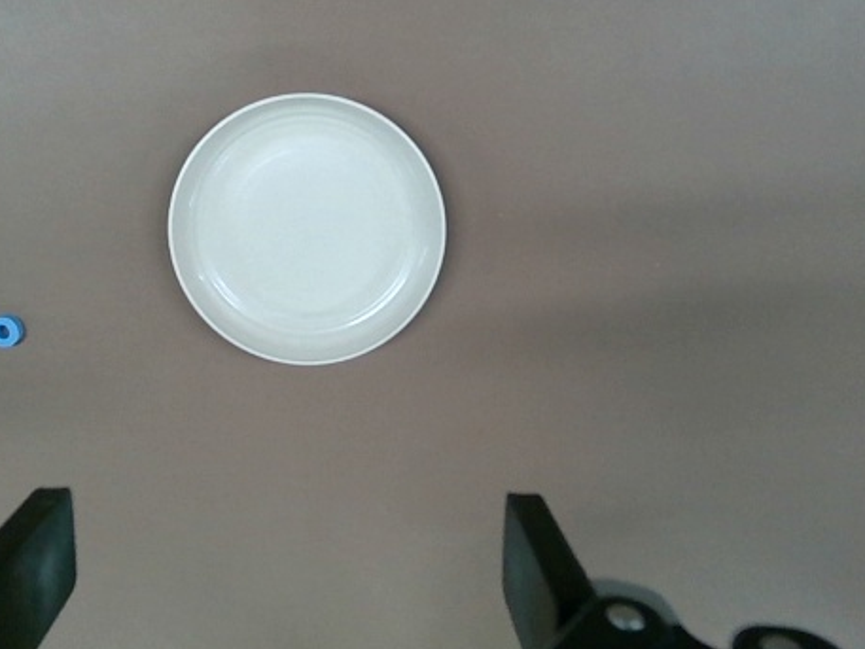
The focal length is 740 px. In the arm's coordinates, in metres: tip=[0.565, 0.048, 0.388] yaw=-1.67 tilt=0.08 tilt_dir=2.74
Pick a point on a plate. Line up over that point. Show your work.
Plate: at (307, 207)
Going straight down, the gripper lands at: (335, 226)
Error right in the image ≈ -0.020 m
Error up in the image ≈ 0.015 m
Image right, in the arm's axes = (cos(yaw), sin(yaw)) = (cos(-1.67), sin(-1.67)) = (-0.099, -0.995)
Image up, in the arm's axes = (-sin(yaw), cos(yaw)) = (0.995, -0.099)
Move = error right × image right + error up × image up = -0.020 × (-0.099, -0.995) + 0.015 × (0.995, -0.099) = (0.017, 0.018) m
Goal = tip + move = (0.565, 0.048) + (0.017, 0.018) = (0.582, 0.066) m
Distance to move = √(0.017² + 0.018²) = 0.025 m
Already lined up (within 0.02 m)? 0.025 ≥ 0.02, so no
